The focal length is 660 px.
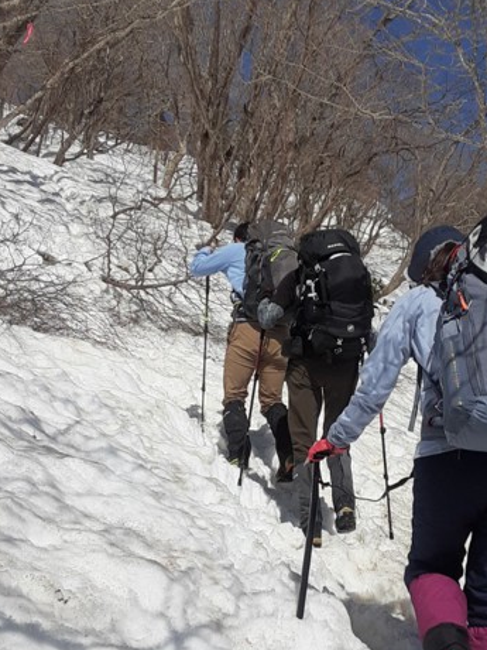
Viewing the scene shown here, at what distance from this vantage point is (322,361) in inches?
164

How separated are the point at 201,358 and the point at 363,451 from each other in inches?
77.1

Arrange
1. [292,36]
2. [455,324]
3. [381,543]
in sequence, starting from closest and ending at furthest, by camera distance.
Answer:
[455,324]
[381,543]
[292,36]

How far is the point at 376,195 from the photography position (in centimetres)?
1348

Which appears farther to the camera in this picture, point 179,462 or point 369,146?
point 369,146

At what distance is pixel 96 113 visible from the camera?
17.2m

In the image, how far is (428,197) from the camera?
502 inches

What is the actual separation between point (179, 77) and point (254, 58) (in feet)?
14.2

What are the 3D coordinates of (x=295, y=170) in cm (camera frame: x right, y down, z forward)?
(95, -274, 1178)

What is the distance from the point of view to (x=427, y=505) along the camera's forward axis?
248 cm

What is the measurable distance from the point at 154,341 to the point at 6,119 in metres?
4.22

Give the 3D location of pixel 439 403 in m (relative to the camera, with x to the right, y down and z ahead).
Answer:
(0.75, 0.30, 2.46)

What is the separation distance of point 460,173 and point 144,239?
6.83 metres

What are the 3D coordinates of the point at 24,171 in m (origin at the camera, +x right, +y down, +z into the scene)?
(-3.71, -2.61, 11.78)

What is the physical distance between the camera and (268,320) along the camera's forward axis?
170 inches

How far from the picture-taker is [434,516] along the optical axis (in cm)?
246

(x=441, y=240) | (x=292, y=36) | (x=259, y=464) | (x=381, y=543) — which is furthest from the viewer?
(x=292, y=36)

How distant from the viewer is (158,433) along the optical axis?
16.7ft

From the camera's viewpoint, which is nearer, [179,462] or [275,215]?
[179,462]

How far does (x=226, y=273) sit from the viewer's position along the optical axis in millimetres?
5119

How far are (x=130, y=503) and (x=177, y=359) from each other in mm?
3237

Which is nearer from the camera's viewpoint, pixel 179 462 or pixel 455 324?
pixel 455 324

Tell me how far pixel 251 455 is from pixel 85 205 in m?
6.94
